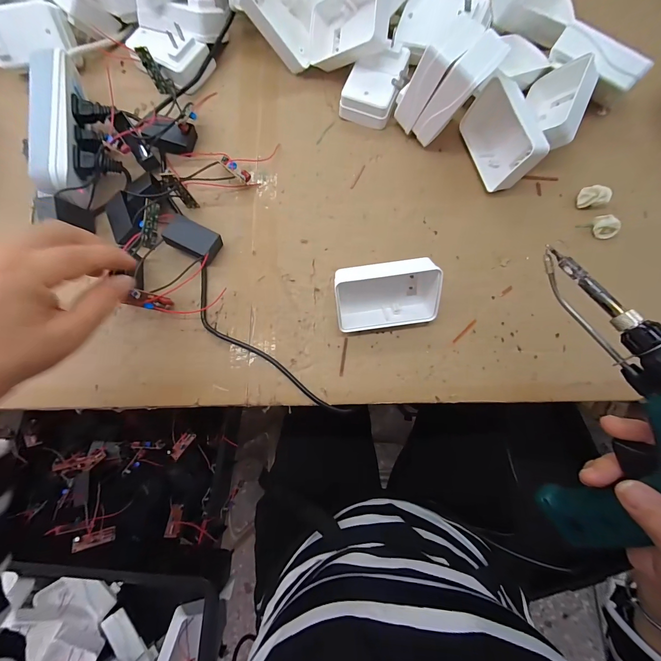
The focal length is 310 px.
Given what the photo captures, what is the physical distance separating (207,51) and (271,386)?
0.390 m

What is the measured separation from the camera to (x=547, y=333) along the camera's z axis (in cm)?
29.3

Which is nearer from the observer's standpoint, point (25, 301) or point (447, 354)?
point (25, 301)

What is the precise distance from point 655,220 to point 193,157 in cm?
48.7

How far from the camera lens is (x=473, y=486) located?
0.480m

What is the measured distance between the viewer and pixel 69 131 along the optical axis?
1.016 ft

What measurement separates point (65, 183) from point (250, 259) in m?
0.185

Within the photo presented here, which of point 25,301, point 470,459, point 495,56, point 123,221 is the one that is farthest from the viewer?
point 470,459

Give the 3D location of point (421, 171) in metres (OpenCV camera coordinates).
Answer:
(0.098, -0.171, 0.335)

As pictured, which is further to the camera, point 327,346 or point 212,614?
point 212,614

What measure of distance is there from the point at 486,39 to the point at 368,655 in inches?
17.97

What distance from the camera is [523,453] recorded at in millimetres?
434

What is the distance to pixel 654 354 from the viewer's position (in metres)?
0.169

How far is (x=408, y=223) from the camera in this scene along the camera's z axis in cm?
32.4

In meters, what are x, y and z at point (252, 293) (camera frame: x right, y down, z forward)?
(-0.079, -0.037, 0.314)

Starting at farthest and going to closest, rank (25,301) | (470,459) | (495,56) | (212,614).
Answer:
(470,459)
(212,614)
(495,56)
(25,301)

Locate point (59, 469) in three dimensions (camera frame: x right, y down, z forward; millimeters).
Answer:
(-433, 223, 500)

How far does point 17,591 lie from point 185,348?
39.6 centimetres

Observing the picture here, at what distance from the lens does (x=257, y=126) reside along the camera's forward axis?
0.360 m

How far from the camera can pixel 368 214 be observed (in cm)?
32.6

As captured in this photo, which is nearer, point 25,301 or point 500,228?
point 25,301

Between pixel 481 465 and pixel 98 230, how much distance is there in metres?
0.592

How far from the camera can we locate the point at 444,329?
11.74 inches
